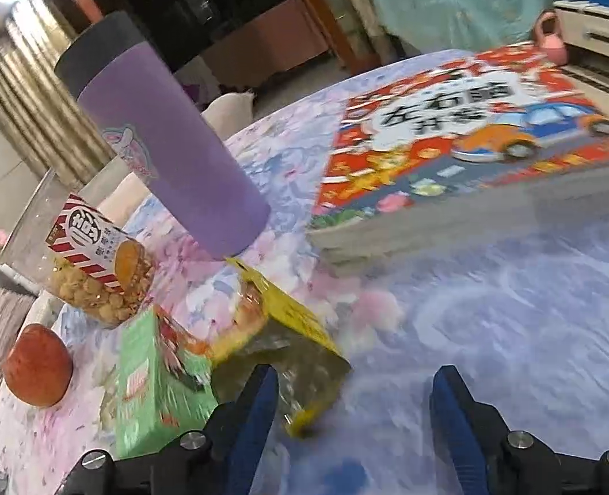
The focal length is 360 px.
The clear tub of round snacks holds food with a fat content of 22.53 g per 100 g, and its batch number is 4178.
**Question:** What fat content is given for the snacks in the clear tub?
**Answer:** 22.53 g per 100 g

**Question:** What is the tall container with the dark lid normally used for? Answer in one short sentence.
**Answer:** It is normally used for holding and carrying drinks.

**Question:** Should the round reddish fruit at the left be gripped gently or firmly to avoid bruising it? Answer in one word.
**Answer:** Gently

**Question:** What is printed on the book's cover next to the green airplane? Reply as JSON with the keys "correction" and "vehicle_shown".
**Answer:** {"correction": "There is no green airplane on the cover; the vehicle is an orange and blue car.", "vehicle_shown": "car"}

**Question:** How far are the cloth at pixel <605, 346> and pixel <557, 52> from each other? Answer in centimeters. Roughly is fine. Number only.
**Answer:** 167

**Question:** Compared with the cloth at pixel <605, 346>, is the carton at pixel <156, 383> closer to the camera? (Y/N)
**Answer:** N

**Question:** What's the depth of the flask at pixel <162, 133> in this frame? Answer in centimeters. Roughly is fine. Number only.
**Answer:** 20

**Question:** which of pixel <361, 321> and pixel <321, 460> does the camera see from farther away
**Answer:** pixel <361, 321>

